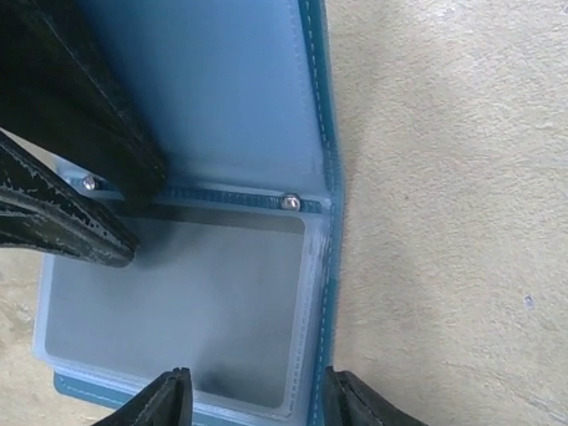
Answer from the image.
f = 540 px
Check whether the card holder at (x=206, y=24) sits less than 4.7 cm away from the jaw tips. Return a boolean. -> False
